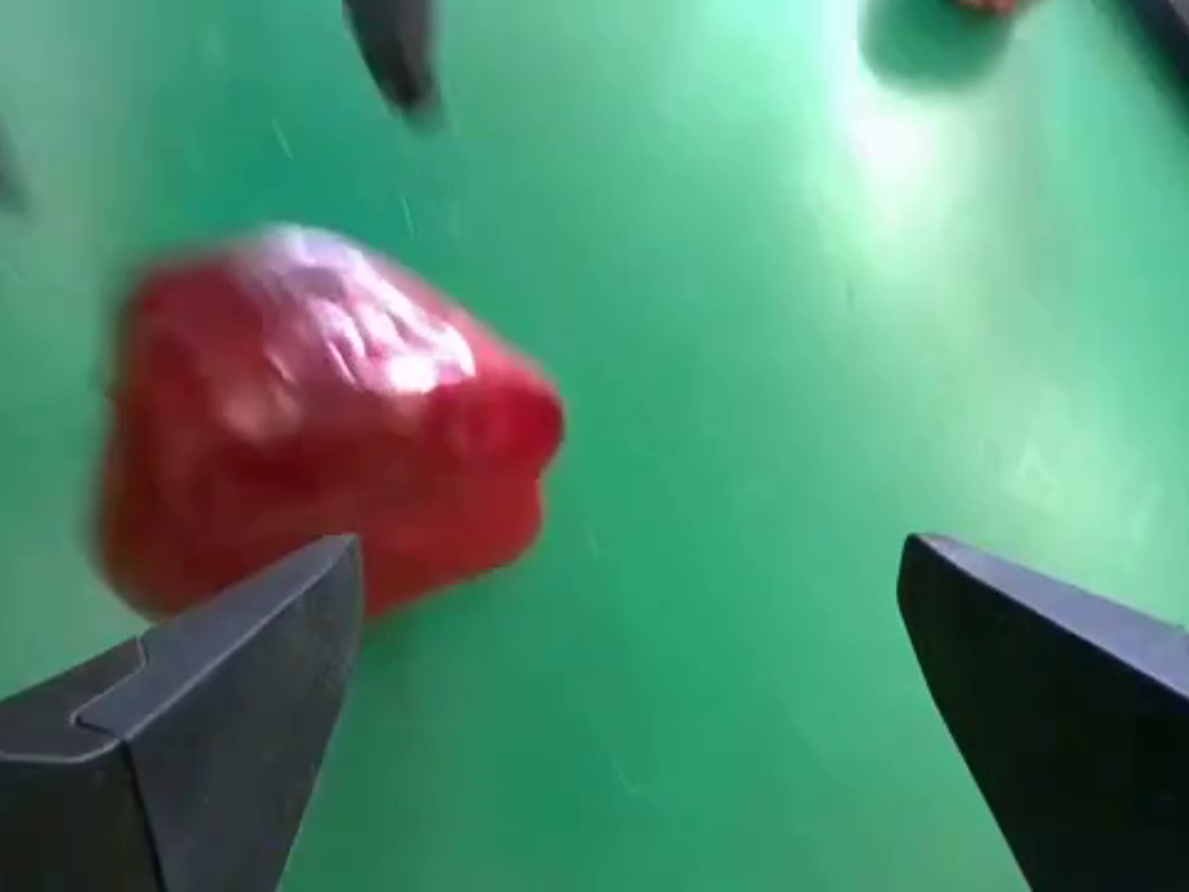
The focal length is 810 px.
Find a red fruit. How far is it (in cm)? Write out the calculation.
Location: (328, 410)
Opposite edges: (112, 421), (561, 421)
Span in the image = 561 − 112 = 449 px
Actual span ≈ 7.9 cm
Depth = focal length × actual span ÷ span in the image = 810 × 7.9 ÷ 449 = 14.3 cm
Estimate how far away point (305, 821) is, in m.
0.168
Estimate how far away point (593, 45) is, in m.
0.279
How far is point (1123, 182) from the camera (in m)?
0.341
